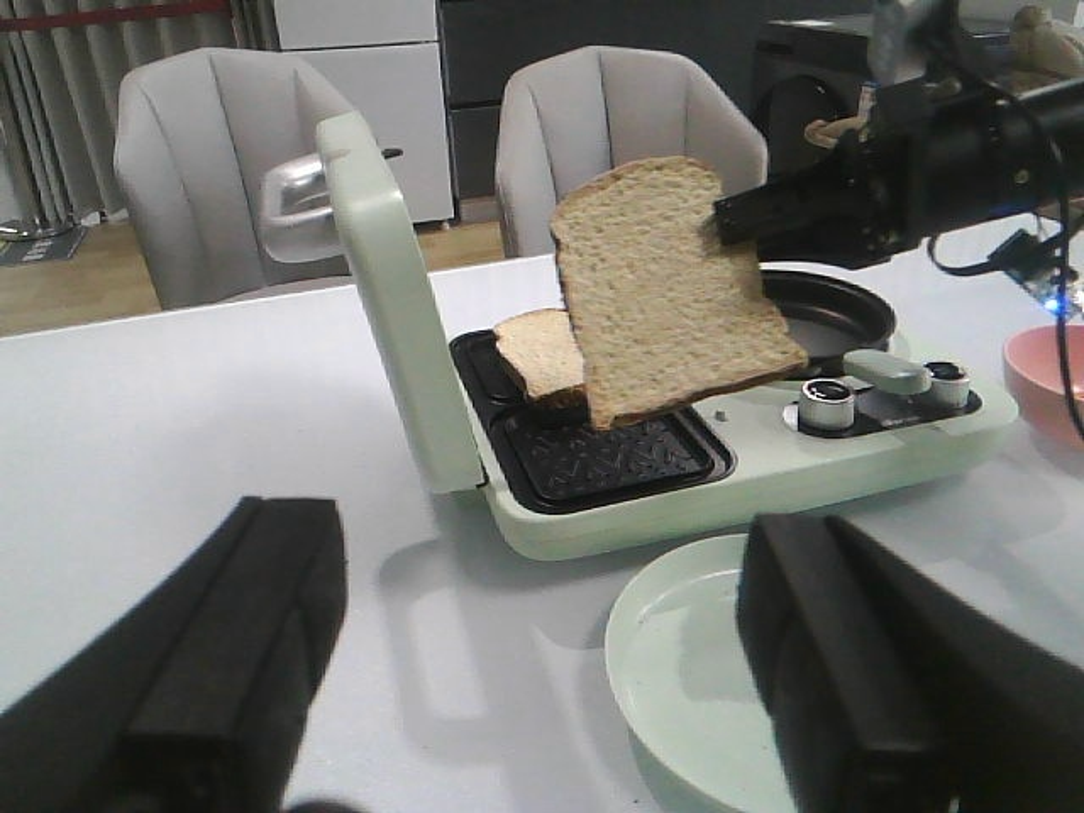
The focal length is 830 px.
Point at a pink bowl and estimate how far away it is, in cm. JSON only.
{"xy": [1040, 402], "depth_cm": 56.3}
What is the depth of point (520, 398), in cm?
56.2
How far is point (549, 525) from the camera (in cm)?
45.0
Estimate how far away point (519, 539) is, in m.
0.457
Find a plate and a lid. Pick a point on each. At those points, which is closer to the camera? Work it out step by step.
Plate: at (680, 673), depth ≈ 42.2 cm
Lid: at (375, 224), depth ≈ 34.3 cm
Comparison: 34.3 < 42.2
Closer to the camera: lid
